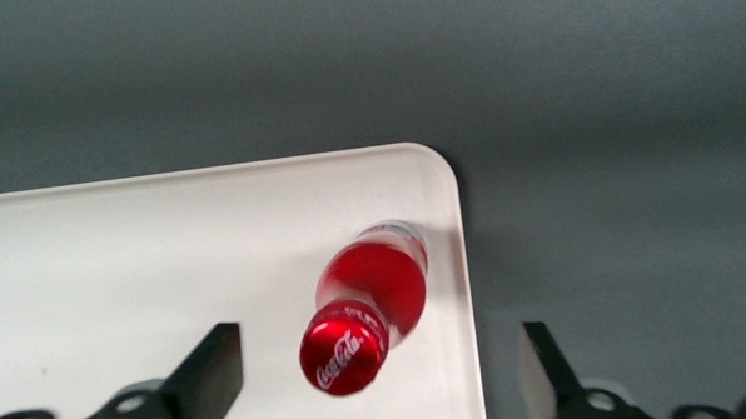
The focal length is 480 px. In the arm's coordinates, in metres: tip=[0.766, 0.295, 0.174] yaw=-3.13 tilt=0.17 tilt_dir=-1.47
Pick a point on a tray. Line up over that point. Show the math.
Tray: at (120, 272)
Where the gripper would land: (376, 330)
Offset right in the picture ≈ -0.198 m
Offset up in the picture ≈ -0.011 m, ignoring height (the point only appears above the landing spot because of the viewpoint)
Picture right, in the arm's axes = (cos(yaw), sin(yaw)) = (cos(-3.13), sin(-3.13)) = (-1.000, -0.012)
Picture up, in the arm's axes = (-sin(yaw), cos(yaw)) = (0.012, -1.000)
Move = offset right × picture right + offset up × picture up = -0.198 × (-1.000, -0.012) + (-0.011) × (0.012, -1.000) = (0.198, 0.013) m
Target = tip + move = (0.766, 0.295) + (0.198, 0.013) = (0.964, 0.308) m
Length of the move = √(0.198² + 0.013²) = 0.198 m
Lined up before the move (within 0.02 m)? 0.198 ≥ 0.02, so no
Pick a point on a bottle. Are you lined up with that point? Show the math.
Bottle: at (371, 285)
Where the gripper would land: (376, 330)
Offset right in the picture ≈ -0.005 m
Offset up in the picture ≈ 0.007 m
Picture right, in the arm's axes = (cos(yaw), sin(yaw)) = (cos(-3.13), sin(-3.13)) = (-1.000, -0.012)
Picture up, in the arm's axes = (-sin(yaw), cos(yaw)) = (0.012, -1.000)
Move = offset right × picture right + offset up × picture up = -0.005 × (-1.000, -0.012) + 0.007 × (0.012, -1.000) = (0.005, -0.007) m
Target = tip + move = (0.766, 0.295) + (0.005, -0.007) = (0.771, 0.288) m
Length of the move = √(0.005² + (-0.007)²) = 0.009 m
Lined up (within 0.02 m)? 0.009 < 0.02, so yes
